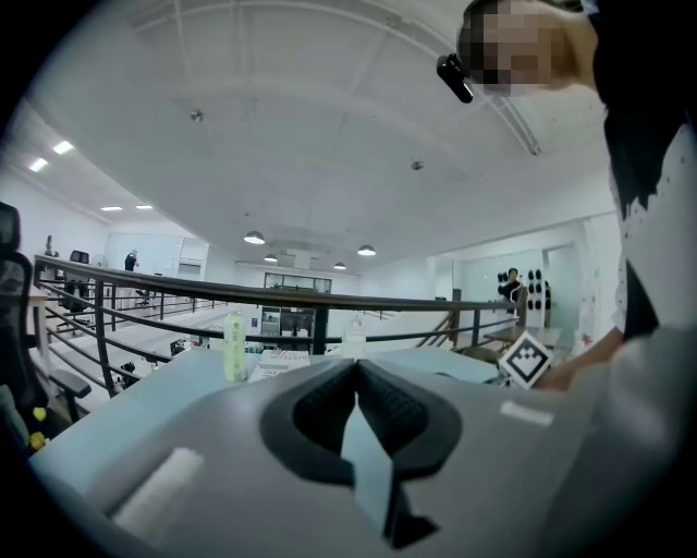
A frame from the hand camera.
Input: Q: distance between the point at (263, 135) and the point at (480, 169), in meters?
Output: 4.227 meters
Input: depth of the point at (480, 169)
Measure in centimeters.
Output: 250.6 centimeters
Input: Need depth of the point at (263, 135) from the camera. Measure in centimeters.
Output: 212.2 centimeters
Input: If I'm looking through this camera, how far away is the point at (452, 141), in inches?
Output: 81.7 inches
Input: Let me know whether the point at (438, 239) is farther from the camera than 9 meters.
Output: no
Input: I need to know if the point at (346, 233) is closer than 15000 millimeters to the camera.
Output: yes
